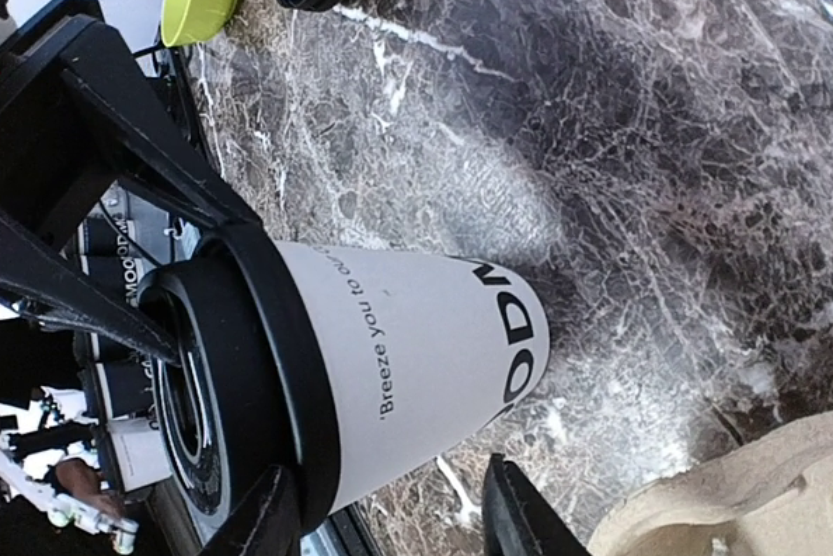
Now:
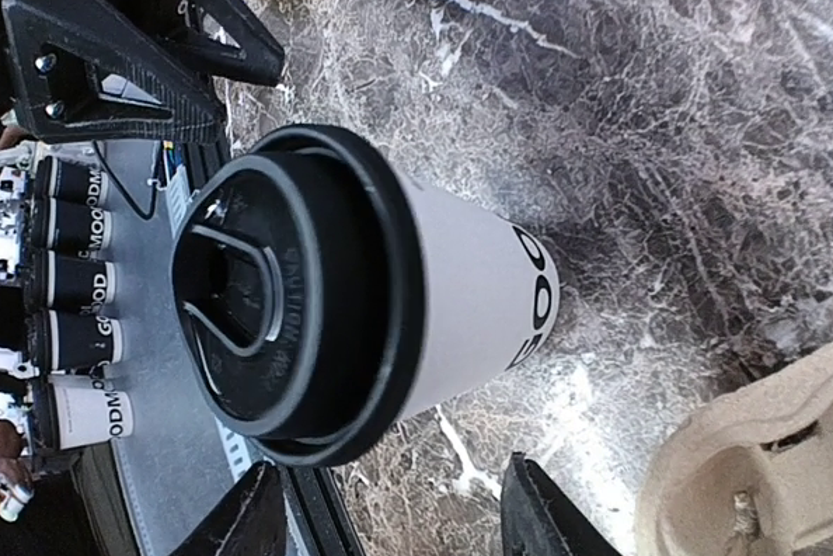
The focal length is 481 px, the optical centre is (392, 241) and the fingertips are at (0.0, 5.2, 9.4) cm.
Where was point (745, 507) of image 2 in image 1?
[726, 551]
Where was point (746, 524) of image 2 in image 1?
out of view
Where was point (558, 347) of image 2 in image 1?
[531, 393]
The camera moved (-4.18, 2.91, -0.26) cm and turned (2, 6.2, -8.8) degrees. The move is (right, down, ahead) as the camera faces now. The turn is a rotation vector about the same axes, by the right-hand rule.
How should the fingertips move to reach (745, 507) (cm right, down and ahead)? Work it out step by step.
Same point in image 1: (726, 551)
Lens distortion: too large to triangulate
Depth ≈ 11.5 cm
Right of the camera ≈ 12.0 cm
Down from the camera ≈ 9.0 cm
Offset = (right, down, depth) − fingertips = (12.0, 9.0, 11.5) − (0.0, 5.2, 9.4) = (12.0, 3.8, 2.1) cm
Would the fingertips close on that exact spot? no
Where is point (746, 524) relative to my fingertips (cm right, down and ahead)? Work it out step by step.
Same point in image 1: out of view, so can't triangulate
Depth ≈ 11.3 cm
Right of the camera ≈ 12.1 cm
Down from the camera ≈ 9.7 cm
Offset = (right, down, depth) − fingertips = (12.1, 9.7, 11.3) − (0.0, 5.2, 9.4) = (12.1, 4.5, 1.9) cm
Would the fingertips close on that exact spot? no
